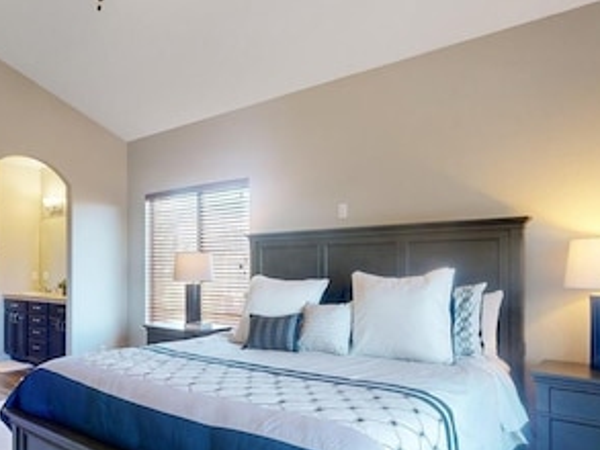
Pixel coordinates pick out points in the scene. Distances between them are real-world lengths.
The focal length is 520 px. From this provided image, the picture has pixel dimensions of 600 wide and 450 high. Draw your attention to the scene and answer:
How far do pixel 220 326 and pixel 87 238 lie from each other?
67.7 inches

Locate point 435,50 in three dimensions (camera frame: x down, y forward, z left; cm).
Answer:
(-112, 367, -82)

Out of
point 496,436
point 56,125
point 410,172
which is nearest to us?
point 496,436

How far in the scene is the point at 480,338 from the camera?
302 cm

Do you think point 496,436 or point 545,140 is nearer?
point 496,436

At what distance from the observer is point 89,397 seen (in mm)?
2135

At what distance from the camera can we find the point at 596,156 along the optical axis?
3194 mm

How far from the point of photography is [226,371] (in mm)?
2393

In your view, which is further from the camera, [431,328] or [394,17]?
[394,17]

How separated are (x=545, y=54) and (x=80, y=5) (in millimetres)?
2984

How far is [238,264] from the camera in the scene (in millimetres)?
4566

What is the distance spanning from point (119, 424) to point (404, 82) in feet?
9.49

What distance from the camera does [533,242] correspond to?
3.33 metres

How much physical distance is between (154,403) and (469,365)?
63.4 inches

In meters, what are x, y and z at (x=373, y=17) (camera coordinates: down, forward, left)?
(-1.26, 3.43, -0.41)

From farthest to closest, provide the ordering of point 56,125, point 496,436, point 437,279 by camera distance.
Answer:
1. point 56,125
2. point 437,279
3. point 496,436

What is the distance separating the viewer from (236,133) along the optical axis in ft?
15.0

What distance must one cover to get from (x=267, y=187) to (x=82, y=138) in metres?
2.03

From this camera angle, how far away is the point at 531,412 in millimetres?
3243

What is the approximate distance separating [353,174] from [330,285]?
0.83 m

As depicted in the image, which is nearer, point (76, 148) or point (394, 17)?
point (394, 17)

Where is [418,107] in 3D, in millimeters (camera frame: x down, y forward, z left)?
(-766, 3721, -741)

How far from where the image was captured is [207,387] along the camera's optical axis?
80.6 inches
